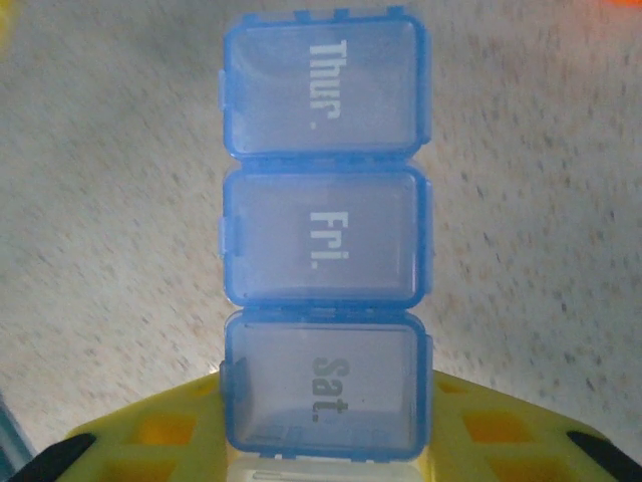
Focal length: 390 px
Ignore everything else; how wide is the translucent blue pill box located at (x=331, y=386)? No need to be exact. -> I'd put it at 3 centimetres.
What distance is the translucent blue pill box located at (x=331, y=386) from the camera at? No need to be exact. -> Roughly 7 centimetres.
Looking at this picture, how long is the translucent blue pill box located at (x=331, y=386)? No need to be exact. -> My estimate is 4 centimetres.
